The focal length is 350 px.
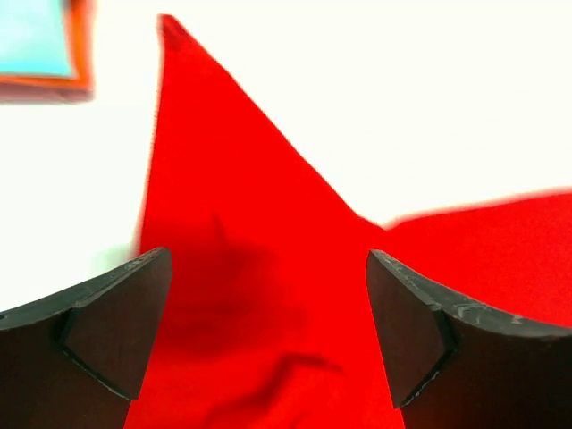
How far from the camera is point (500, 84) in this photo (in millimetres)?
299

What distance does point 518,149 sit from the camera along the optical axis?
0.311 metres

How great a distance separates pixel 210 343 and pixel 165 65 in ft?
0.645

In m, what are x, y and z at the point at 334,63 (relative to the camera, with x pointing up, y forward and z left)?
(0.115, 0.261, -0.041)

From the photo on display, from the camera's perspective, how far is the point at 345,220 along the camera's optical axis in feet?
0.908

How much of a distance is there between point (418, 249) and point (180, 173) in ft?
0.662

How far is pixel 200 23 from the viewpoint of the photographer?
235 millimetres

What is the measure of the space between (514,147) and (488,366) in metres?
0.317

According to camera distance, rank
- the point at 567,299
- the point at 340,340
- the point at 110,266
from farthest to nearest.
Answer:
the point at 567,299
the point at 340,340
the point at 110,266

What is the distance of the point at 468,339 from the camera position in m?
0.067

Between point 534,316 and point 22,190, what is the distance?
44.1cm

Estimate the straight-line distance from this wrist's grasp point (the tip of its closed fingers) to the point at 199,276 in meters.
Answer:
0.118

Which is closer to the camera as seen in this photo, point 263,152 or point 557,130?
point 263,152

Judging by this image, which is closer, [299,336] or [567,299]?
[299,336]

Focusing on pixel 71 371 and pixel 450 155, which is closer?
pixel 71 371

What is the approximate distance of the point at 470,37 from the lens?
0.286m

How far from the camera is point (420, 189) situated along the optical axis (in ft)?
0.955

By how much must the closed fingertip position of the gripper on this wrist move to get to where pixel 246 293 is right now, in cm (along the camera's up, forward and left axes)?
(-3.9, 11.1, 1.9)

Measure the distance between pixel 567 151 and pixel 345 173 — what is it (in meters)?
0.226

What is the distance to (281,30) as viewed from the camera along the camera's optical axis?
0.249m

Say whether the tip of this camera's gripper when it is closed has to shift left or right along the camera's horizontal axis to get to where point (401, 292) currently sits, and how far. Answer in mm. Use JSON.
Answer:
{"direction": "right", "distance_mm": 42}

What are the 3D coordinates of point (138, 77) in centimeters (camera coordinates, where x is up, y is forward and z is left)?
(9.3, 23.0, 9.3)

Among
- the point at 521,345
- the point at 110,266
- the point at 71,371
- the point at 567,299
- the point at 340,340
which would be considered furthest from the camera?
the point at 567,299

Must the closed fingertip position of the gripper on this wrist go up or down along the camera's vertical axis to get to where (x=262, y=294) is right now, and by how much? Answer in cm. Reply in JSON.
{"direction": "down", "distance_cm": 4.1}

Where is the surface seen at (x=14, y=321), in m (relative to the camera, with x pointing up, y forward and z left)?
(-0.022, 0.073, 0.055)

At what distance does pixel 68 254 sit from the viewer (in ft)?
0.759

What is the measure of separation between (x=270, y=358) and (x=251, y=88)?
200mm
